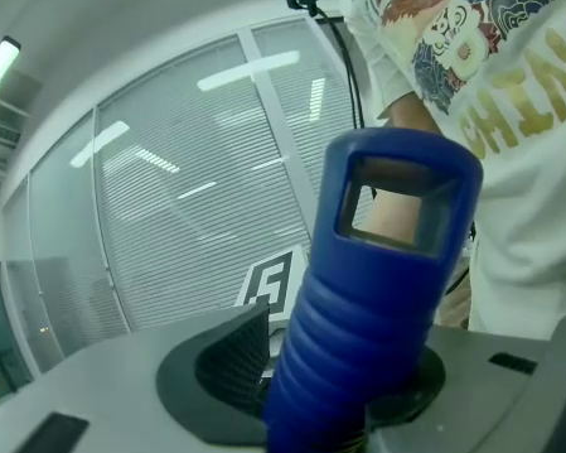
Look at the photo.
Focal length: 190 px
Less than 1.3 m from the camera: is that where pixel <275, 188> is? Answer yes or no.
yes
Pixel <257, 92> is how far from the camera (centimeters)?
99.8 cm
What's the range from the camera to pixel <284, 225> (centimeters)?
98.3 cm
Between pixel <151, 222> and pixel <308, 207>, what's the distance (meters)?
0.923 m
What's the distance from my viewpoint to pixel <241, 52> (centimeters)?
101.1 cm
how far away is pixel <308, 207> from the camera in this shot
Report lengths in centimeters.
97.7 cm
